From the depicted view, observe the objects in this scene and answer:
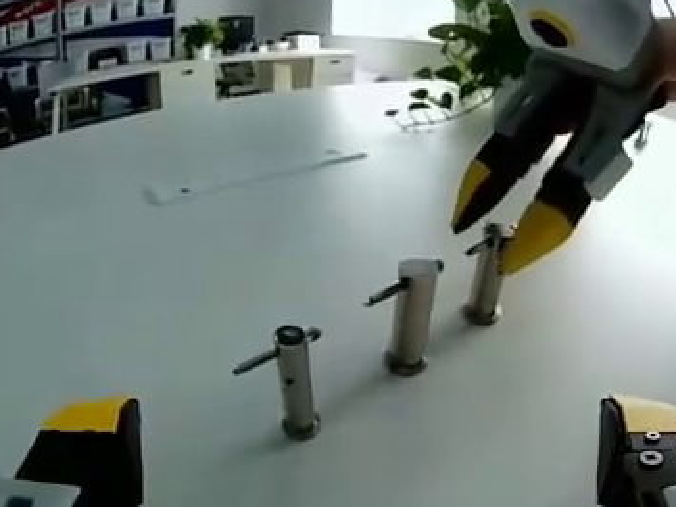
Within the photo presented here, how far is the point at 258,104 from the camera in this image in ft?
2.939

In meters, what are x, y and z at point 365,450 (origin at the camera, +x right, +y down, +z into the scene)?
(0.012, 0.093, 0.175)

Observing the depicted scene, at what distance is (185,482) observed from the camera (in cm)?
15.4

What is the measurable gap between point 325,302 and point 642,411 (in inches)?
8.33

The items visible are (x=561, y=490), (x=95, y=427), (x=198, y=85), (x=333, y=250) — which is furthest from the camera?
(x=198, y=85)

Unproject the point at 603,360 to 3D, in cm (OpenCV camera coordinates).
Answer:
(16.7, 7.1, 21.3)

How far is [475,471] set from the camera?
161mm

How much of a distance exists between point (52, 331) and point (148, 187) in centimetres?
26.0

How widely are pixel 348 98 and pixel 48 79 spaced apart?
422.1cm

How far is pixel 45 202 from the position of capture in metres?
0.413

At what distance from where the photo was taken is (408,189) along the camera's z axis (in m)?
0.450

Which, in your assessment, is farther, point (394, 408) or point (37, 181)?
point (37, 181)

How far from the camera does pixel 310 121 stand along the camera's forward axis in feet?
2.405

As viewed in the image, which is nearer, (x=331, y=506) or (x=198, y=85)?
(x=331, y=506)

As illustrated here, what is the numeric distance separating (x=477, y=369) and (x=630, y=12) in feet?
0.688

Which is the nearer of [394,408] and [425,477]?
[425,477]

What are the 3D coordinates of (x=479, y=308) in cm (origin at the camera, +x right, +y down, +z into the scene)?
(9.0, 3.6, 25.0)

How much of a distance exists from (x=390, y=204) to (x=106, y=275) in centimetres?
28.0

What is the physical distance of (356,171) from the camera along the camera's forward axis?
49.7 cm

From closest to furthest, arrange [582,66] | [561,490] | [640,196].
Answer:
[561,490], [582,66], [640,196]

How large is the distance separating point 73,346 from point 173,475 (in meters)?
0.122

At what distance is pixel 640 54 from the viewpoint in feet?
0.466

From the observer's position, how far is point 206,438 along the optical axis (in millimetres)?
177
